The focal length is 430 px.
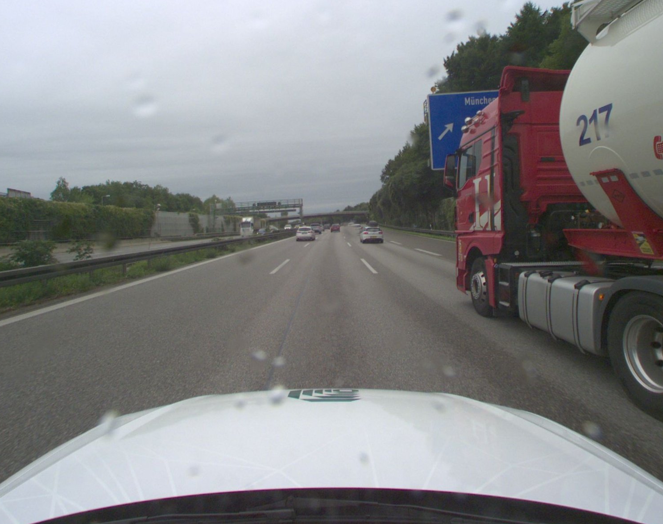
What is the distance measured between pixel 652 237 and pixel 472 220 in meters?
3.66

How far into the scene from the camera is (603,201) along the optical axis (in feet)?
18.5

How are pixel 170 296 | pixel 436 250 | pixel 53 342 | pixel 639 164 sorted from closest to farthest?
pixel 639 164
pixel 53 342
pixel 170 296
pixel 436 250

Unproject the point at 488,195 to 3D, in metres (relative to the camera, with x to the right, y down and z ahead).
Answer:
(2.45, -1.04, 6.82)

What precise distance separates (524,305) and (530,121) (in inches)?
92.3

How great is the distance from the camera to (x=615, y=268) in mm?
5387

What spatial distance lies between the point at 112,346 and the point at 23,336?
1.62 metres

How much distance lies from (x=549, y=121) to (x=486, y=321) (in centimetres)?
307

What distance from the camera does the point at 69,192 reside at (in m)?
73.9

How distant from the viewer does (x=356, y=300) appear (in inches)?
350

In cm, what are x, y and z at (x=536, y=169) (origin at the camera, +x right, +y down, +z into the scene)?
(268, -121, 567)

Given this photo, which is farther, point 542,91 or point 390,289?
point 390,289

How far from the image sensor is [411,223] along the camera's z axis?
73057 mm

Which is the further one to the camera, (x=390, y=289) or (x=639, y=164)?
(x=390, y=289)

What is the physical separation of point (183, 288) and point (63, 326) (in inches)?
168

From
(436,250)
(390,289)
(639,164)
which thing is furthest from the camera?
(436,250)

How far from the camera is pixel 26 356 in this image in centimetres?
512

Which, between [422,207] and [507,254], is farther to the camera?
[422,207]

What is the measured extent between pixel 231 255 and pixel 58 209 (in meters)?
28.5

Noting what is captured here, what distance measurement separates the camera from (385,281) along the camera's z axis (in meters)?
11.8

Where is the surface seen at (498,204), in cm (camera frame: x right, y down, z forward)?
(246, -85, 644)

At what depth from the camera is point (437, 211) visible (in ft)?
174

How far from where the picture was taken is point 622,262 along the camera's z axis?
622 cm
